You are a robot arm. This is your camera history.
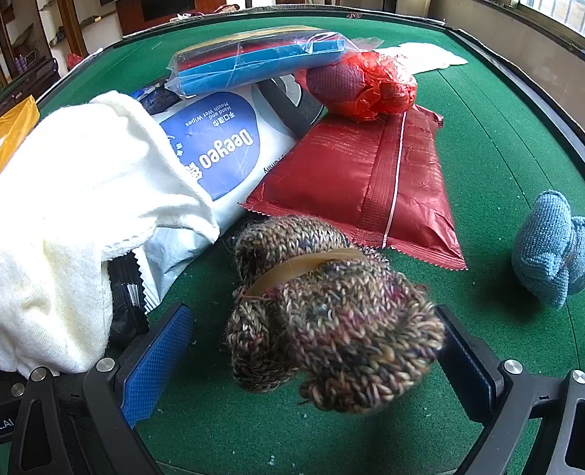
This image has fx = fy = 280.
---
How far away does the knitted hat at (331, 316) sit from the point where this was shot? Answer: 6.5 centimeters
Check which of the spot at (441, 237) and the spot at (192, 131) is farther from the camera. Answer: the spot at (192, 131)
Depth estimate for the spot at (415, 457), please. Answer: 7.4 centimeters
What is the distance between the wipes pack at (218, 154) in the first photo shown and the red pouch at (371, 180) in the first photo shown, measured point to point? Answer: 6.9 centimeters
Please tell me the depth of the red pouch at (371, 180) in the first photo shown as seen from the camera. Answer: 10.6 centimeters
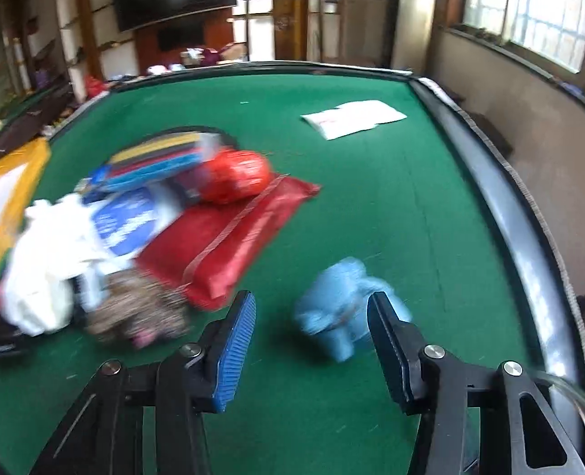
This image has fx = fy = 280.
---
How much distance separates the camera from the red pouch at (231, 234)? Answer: 18.9 centimeters
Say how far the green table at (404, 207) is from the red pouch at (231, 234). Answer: 14.9 centimeters
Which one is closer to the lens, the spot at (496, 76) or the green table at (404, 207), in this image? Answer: the green table at (404, 207)
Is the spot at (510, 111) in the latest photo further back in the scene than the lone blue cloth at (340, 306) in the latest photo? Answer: yes
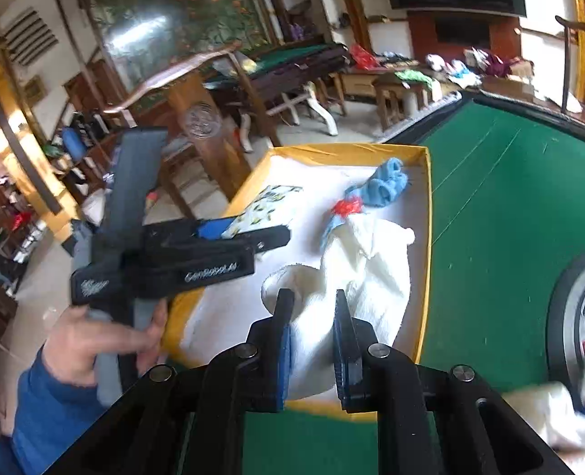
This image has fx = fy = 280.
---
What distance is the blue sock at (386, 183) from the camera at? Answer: 29.7 centimeters
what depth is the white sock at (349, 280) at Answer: 13.0 centimeters
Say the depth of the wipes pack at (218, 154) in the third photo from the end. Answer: 12.1 centimeters
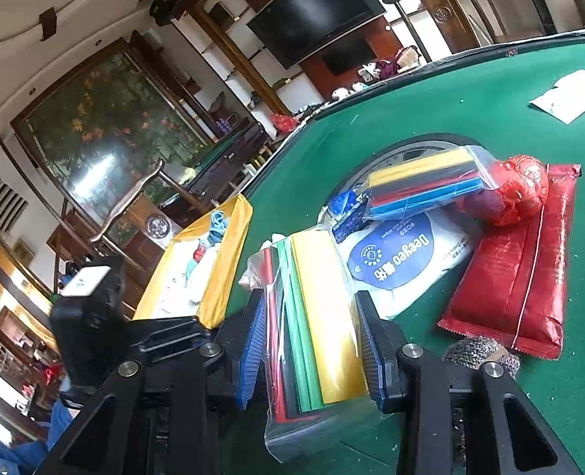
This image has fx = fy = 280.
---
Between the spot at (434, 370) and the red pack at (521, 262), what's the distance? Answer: 12.5 centimeters
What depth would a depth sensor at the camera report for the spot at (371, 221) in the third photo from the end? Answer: 22.4 centimeters
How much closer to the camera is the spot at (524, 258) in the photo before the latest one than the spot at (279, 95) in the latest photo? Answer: 275.9 centimeters
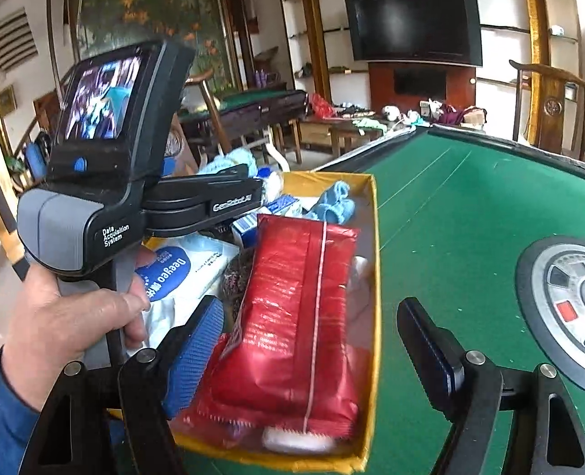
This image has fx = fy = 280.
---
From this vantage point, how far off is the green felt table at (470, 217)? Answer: 30.3 centimeters
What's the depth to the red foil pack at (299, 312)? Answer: 16.1 centimeters
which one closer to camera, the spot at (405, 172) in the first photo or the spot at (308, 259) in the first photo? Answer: the spot at (308, 259) in the first photo
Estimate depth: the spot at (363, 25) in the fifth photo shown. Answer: 196.7 centimeters
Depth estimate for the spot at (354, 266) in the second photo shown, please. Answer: 15.3 centimeters
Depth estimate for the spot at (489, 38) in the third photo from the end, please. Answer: 135.6 centimeters
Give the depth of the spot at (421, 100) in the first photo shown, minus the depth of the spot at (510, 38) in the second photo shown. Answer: -64.7 centimeters
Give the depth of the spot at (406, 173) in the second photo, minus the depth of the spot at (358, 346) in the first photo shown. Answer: 20.5 centimeters
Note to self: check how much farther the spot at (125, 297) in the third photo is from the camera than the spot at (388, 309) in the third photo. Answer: 2.5 centimeters
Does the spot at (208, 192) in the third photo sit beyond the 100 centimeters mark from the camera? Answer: yes
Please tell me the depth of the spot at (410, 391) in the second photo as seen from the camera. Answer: 6.3 centimeters
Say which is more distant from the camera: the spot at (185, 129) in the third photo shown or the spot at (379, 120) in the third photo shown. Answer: the spot at (379, 120) in the third photo shown
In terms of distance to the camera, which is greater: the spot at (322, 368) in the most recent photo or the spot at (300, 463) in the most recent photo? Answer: the spot at (322, 368) in the most recent photo
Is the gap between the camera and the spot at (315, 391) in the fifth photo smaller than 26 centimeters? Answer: yes
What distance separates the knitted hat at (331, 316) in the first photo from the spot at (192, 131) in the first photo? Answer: 9.7 centimeters
